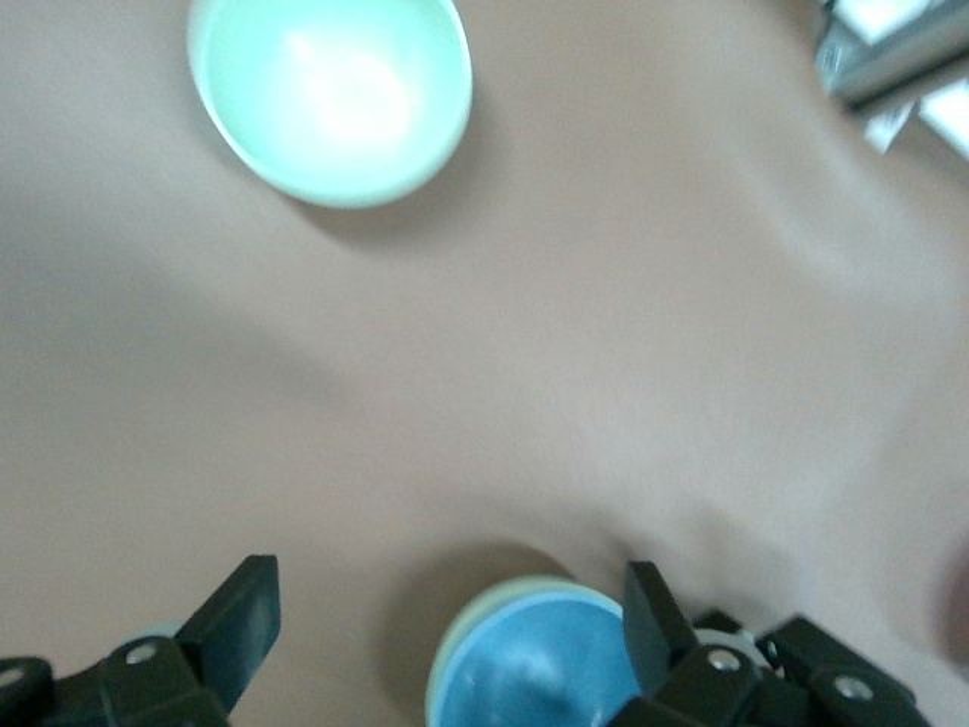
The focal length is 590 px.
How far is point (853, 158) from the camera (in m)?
0.401
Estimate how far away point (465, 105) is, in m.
0.304
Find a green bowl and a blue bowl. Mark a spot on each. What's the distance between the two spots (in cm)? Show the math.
Green bowl: pixel (341, 97), depth ≈ 34.0 cm
Blue bowl: pixel (533, 655), depth ≈ 36.4 cm
Gap across the image ≈ 35.5 cm
Depth gap = 36.4 - 34.0 = 2.4 cm
Straight-line distance = √(gap across the image² + depth gap²) = √(35.5² + 2.4²) = 35.6 cm
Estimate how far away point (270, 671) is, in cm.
35.8
